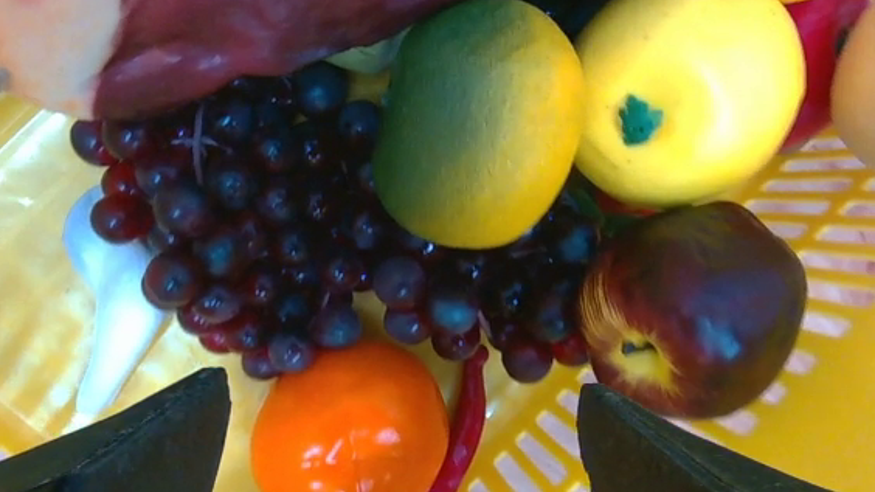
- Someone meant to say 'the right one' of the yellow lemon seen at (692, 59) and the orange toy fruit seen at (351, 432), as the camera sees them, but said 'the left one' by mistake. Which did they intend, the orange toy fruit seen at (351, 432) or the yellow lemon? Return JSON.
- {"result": "the yellow lemon"}
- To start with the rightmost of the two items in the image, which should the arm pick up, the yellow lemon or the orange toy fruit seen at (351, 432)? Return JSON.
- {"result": "the yellow lemon"}
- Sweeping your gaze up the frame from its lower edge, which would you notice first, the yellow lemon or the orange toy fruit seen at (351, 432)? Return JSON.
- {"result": "the orange toy fruit"}
